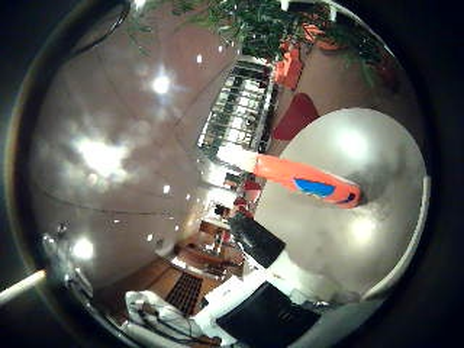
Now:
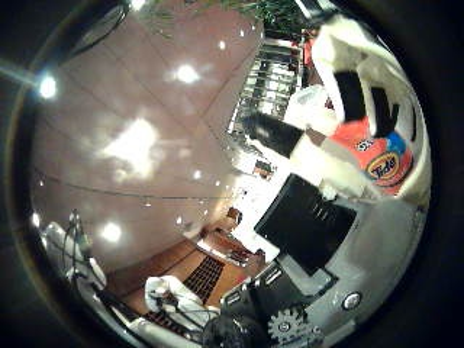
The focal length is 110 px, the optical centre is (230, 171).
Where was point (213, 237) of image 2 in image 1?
[187, 253]
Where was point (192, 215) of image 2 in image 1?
[163, 231]
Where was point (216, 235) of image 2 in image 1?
[190, 251]
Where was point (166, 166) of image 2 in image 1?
[135, 179]
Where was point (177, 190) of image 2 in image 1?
[147, 206]
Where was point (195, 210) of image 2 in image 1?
[167, 226]
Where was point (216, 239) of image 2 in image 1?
[191, 255]
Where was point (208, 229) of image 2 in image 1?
[181, 246]
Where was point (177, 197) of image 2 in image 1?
[147, 213]
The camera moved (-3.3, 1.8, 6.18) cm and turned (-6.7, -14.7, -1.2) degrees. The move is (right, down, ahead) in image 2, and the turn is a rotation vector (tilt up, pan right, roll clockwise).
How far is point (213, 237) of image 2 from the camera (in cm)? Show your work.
In image 1: (187, 253)
Lens distortion: too large to triangulate
Depth ≈ 508.0 cm
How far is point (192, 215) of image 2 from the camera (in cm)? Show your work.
In image 1: (163, 231)
Lens distortion: too large to triangulate
Depth ≈ 401.7 cm
